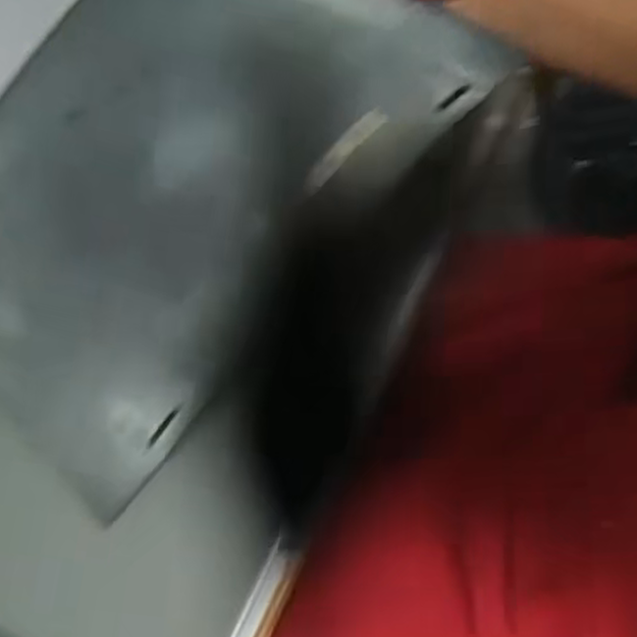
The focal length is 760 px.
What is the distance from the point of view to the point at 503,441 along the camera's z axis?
439 mm

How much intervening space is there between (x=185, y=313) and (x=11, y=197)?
0.13 m

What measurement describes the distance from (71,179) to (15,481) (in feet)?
0.56

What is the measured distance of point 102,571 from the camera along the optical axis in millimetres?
437

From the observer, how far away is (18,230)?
442 mm

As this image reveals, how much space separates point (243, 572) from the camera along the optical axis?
0.44 meters

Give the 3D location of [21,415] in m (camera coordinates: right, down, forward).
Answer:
(-0.167, 0.055, 0.433)

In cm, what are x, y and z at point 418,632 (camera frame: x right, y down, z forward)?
(5.8, 18.1, 43.8)

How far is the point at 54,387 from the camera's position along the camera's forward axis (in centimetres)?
42.9

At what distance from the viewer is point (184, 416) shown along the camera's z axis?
39.5 cm

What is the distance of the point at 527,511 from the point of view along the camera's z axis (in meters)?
0.44

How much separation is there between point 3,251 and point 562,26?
0.35 metres

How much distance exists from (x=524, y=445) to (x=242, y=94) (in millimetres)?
255

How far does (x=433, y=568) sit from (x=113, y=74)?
33.6cm

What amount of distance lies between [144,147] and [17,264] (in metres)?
0.10

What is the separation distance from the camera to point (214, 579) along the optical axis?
0.44 m

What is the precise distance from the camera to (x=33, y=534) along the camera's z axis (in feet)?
1.41

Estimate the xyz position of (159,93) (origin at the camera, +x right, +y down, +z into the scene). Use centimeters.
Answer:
(-8.9, -12.6, 43.2)
